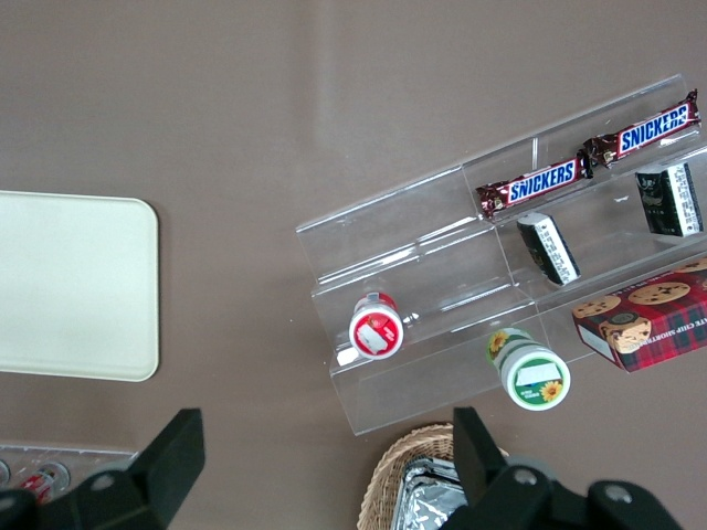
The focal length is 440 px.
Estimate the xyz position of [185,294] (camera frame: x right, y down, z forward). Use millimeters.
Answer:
(-240, 45, 602)

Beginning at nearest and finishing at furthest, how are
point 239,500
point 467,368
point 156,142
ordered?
1. point 467,368
2. point 156,142
3. point 239,500

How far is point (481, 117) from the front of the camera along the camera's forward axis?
550 millimetres

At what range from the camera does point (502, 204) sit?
19.26 inches

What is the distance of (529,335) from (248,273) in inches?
14.42

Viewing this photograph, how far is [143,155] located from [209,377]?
31.4cm

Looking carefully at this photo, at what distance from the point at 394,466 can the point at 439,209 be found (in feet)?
1.17

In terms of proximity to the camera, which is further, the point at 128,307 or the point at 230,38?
the point at 128,307

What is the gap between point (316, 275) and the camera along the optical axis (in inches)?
23.10

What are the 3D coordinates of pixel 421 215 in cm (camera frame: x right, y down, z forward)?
(7.9, -5.9, 56.7)

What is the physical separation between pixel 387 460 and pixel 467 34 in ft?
1.79

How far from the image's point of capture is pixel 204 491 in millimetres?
645

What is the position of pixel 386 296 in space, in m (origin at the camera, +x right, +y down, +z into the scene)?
(0.027, 0.037, 0.462)

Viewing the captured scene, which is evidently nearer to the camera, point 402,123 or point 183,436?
point 183,436

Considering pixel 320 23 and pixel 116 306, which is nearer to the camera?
pixel 320 23

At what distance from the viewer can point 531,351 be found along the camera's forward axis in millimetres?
343

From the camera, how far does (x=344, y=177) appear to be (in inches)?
22.34

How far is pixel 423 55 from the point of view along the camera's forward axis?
1.778 ft

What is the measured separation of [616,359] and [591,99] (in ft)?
1.12

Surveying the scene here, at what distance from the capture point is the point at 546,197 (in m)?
0.54

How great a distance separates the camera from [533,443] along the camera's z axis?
61.0 cm

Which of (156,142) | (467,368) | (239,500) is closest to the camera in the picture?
(467,368)

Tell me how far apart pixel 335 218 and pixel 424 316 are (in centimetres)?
17.7
